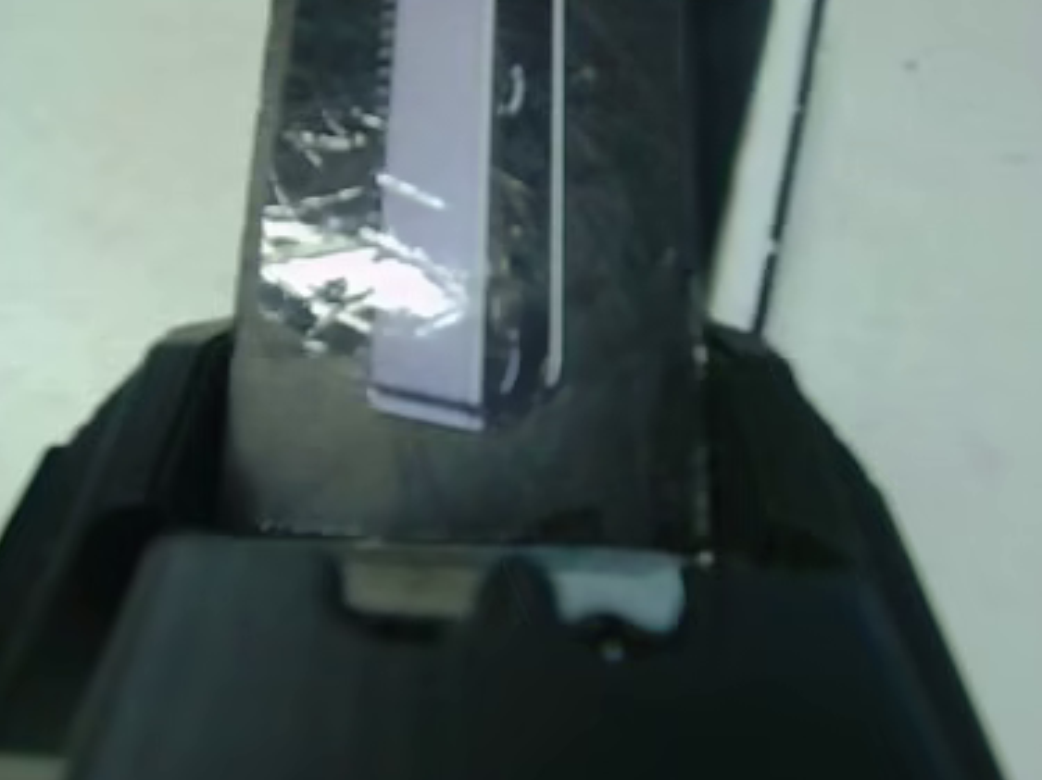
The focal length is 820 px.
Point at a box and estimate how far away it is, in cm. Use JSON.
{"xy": [465, 367], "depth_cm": 9.4}
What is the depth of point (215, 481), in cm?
9.2
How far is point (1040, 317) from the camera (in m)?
0.186
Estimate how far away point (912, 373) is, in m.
0.174
